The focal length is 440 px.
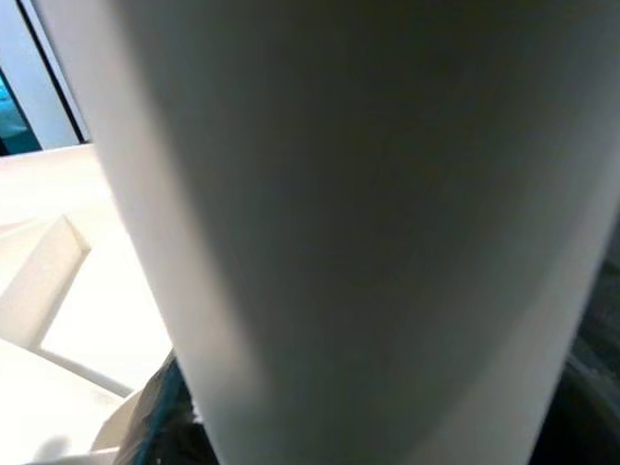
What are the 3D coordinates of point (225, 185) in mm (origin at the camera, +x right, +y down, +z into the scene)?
(-9, -5, 44)

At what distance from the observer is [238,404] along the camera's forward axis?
63 mm

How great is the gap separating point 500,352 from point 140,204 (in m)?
0.047

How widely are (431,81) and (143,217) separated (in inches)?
1.37

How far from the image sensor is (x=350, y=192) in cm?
4.4

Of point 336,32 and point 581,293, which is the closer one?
point 336,32

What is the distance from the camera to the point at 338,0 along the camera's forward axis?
0.036 m

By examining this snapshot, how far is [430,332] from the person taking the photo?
53mm

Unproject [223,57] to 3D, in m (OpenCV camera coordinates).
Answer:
(-0.008, -0.016, 0.038)

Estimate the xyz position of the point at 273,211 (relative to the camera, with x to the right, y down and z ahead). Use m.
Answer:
(-0.004, -0.002, 0.045)

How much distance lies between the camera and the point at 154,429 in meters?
0.064

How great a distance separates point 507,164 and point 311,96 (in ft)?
0.069

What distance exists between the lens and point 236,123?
4.1 cm

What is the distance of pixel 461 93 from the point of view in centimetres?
4.1

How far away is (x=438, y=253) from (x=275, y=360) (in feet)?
0.080

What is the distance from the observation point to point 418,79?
4.0 centimetres

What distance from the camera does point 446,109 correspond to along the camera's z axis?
41 mm
